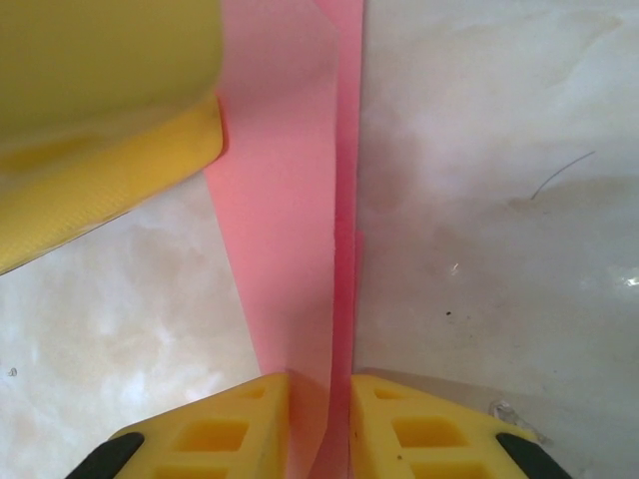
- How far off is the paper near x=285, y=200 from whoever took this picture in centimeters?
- About 10.2 centimetres.
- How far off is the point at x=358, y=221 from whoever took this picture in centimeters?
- About 9.5 centimetres.
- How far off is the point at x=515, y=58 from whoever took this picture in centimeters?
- About 8.2 centimetres.
